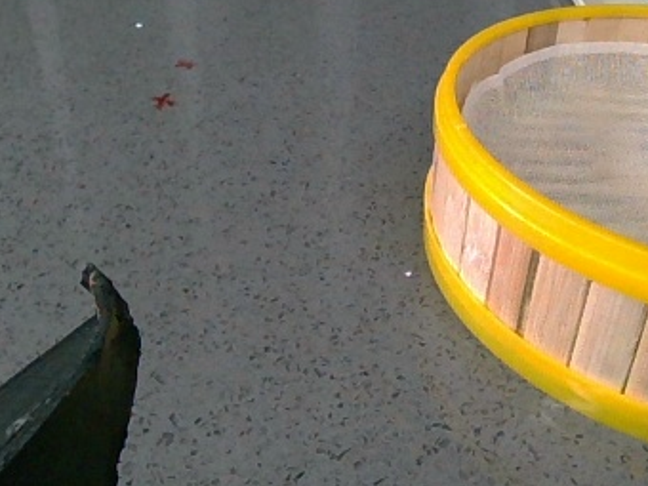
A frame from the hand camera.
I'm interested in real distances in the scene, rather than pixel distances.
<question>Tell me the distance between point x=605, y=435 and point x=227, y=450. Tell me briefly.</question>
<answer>11.7 cm or so.</answer>
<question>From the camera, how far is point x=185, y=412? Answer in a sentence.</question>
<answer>I'd say 24.9 cm.</answer>
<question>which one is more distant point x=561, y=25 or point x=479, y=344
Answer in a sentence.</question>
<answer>Point x=561, y=25 is farther.</answer>
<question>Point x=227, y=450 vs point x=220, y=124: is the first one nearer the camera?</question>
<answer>yes</answer>
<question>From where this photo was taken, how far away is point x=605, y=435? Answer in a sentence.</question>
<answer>It's 24.0 cm away.</answer>
